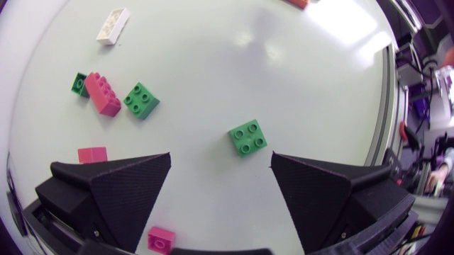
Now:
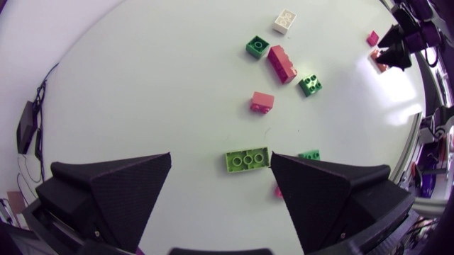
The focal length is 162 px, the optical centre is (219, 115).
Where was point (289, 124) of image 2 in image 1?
hidden
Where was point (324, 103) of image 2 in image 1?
[174, 114]
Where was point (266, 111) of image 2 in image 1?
hidden
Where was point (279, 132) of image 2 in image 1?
hidden
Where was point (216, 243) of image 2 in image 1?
out of view
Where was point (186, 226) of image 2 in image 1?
out of view
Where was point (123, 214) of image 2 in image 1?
on the gripper
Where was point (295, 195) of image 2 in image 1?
on the gripper
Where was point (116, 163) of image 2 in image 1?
on the gripper
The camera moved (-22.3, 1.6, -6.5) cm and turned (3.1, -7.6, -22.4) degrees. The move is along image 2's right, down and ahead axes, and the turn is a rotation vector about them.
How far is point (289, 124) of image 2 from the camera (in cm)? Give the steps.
Same point in image 1: hidden, so can't triangulate
Depth by eye: about 25.2 cm
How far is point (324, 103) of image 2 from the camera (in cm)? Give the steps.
Same point in image 1: (174, 114)
Lens distortion: too large to triangulate
Depth by eye: about 25.5 cm
